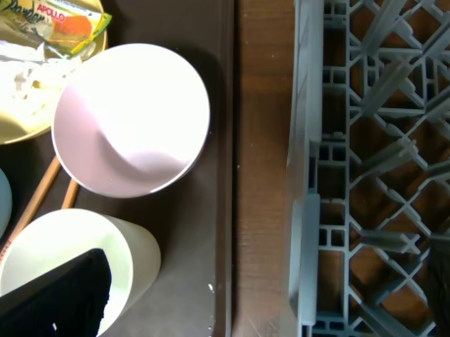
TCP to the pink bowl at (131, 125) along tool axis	0.193 meters
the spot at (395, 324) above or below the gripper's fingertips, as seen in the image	below
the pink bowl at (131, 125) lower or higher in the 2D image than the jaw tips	higher
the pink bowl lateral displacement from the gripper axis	0.114 meters to the left
